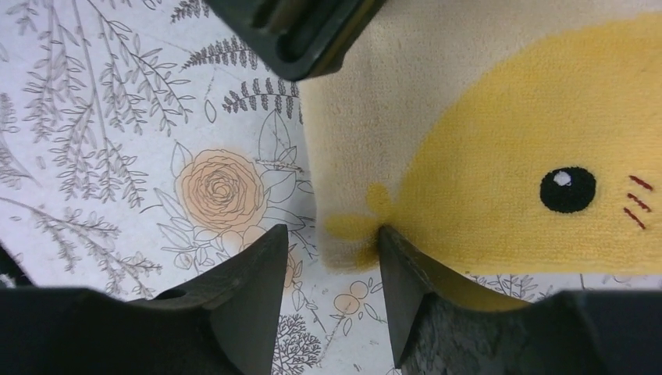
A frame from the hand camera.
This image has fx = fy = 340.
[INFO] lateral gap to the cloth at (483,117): 5.8 centimetres right
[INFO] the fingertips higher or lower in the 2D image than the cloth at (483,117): lower
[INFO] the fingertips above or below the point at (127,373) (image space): above
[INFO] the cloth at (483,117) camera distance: 12.8 centimetres
